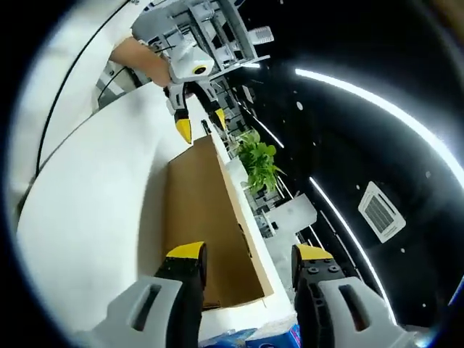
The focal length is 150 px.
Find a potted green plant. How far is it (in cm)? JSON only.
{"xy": [255, 154], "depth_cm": 81.4}
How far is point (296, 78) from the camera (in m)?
2.58
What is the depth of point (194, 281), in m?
0.06
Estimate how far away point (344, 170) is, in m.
2.60
